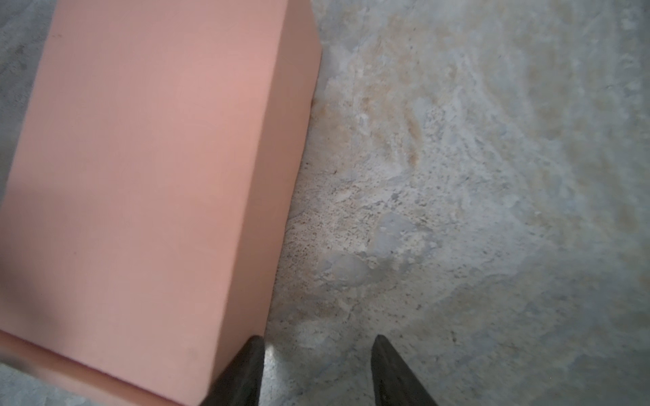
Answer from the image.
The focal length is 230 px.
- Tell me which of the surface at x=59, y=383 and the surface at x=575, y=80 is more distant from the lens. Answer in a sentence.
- The surface at x=575, y=80, it's more distant.
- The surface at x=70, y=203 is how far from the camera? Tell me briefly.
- Maybe 3.5 in.
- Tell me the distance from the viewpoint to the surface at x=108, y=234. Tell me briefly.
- 3.3 in, roughly.
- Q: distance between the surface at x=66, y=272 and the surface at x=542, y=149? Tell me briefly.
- Straight line: 7.7 in.
